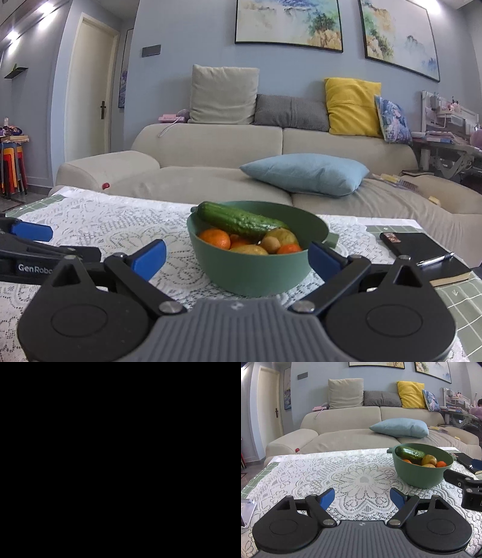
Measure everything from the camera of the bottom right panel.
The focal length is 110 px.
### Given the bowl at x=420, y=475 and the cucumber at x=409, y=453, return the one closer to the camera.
the bowl

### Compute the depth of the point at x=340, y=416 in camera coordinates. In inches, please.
47.9 in

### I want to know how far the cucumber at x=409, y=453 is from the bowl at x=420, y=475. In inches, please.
3.3 in

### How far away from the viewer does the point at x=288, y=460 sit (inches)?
20.3 in

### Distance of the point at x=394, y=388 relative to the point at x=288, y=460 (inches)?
59.7 in

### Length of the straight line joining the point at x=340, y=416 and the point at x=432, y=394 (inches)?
53.4 in

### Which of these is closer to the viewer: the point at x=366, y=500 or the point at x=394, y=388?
the point at x=366, y=500

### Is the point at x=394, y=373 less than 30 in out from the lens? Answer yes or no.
no

